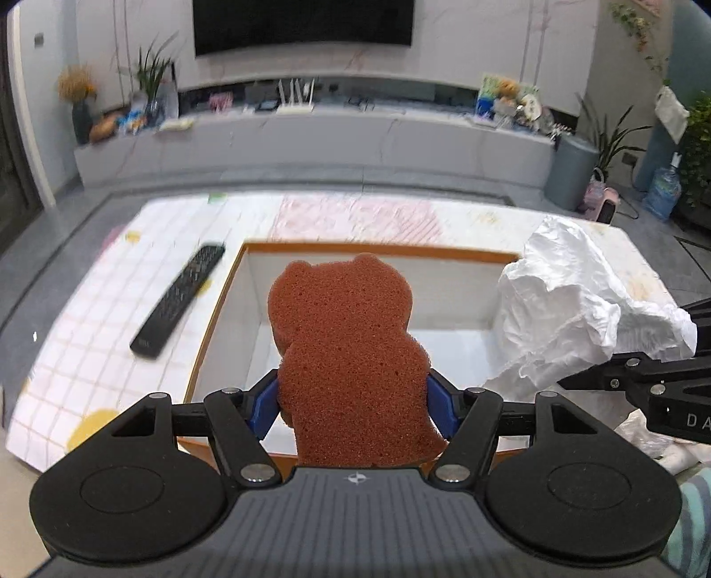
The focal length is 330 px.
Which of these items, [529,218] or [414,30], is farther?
[414,30]

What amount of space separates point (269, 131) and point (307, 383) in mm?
1704

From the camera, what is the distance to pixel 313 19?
1.215m

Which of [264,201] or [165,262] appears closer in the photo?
[165,262]

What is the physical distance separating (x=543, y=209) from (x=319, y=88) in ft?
4.495

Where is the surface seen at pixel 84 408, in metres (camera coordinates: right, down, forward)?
(-0.320, 0.129, 0.277)

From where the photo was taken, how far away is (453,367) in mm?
348

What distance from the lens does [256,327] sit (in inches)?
14.42

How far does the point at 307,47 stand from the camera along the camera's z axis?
1385 millimetres

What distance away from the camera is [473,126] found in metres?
1.476

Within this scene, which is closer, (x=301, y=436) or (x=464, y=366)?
(x=301, y=436)

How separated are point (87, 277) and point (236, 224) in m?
0.292

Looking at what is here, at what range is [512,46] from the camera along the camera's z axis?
1.290 m

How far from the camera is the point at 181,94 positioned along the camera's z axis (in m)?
1.547

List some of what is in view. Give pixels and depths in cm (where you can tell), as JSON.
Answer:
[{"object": "black remote control", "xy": [178, 300], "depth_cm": 39.6}, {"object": "open orange-rimmed white box", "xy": [378, 251]}, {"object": "checked tablecloth", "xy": [89, 320], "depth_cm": 36.9}, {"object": "brown bear-shaped sponge", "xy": [351, 347], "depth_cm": 14.6}]

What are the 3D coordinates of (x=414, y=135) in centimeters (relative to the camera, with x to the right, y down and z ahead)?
(29.5, -82.9, 152.6)

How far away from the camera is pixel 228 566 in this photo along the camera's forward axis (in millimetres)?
37

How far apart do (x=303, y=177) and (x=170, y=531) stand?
1682mm
